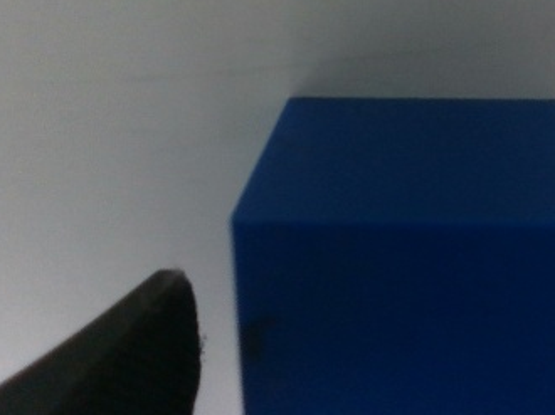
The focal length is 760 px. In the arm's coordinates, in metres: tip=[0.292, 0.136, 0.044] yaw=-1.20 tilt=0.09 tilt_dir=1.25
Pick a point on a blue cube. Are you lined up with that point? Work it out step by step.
Blue cube: at (434, 264)
Going straight down, the gripper lands at: (425, 327)
Error right in the image ≈ 0.001 m
Error up in the image ≈ 0.016 m
Image right, in the arm's axes = (cos(yaw), sin(yaw)) = (cos(-1.20), sin(-1.20)) = (0.362, -0.932)
Image up, in the arm's axes = (-sin(yaw), cos(yaw)) = (0.932, 0.362)
Move = error right × image right + error up × image up = 0.001 × (0.362, -0.932) + 0.016 × (0.932, 0.362) = (0.015, 0.005) m
Target = tip + move = (0.292, 0.136) + (0.015, 0.005) = (0.307, 0.141) m
Length of the move = √(0.015² + 0.005²) = 0.016 m
Lined up (within 0.02 m)? 0.016 < 0.02, so yes
